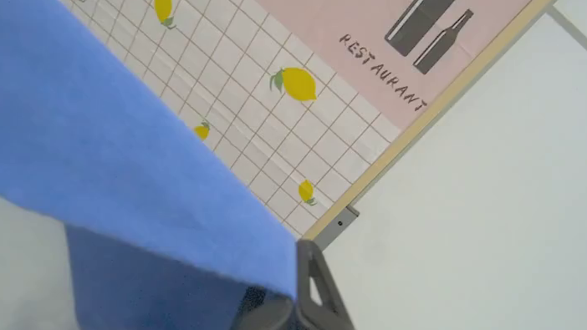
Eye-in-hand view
Relative to the camera, is the spot at 390,127 nearer than the spot at 486,144? Write 1 for yes and 0 for no.
1
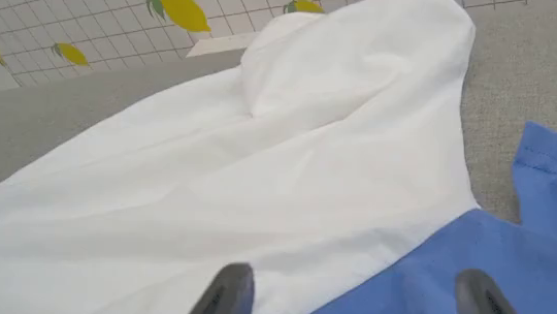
Relative to the camera, is the spot at 287,201 nearer than the spot at 439,9? Write 1 for yes and 0 for no.
1
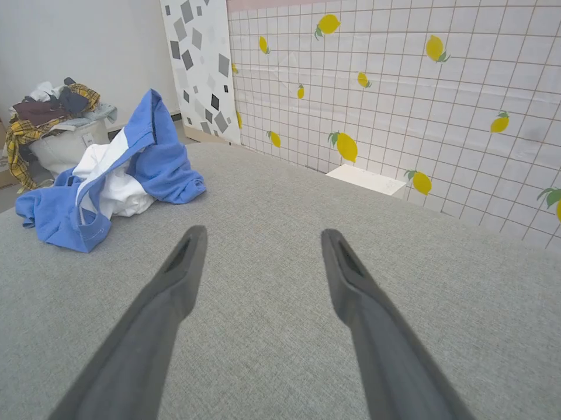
Relative to the camera, is the spot at 159,63 nearer than the spot at 342,46? Write 1 for yes and 0 for no.
0
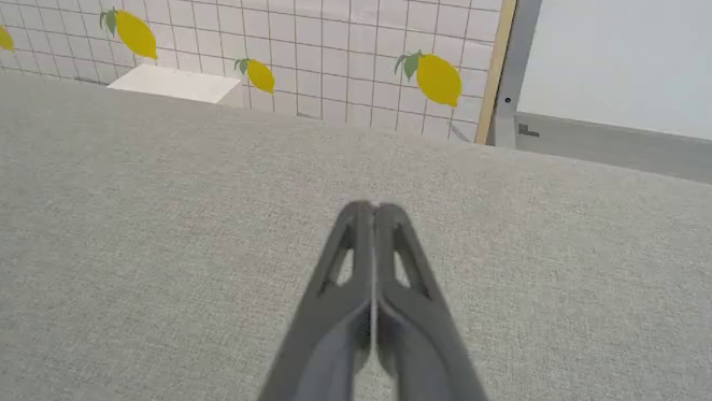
Relative to the camera, is the spot at 130,110 nearer than the spot at 565,117? Write 1 for yes and 0 for no.
1
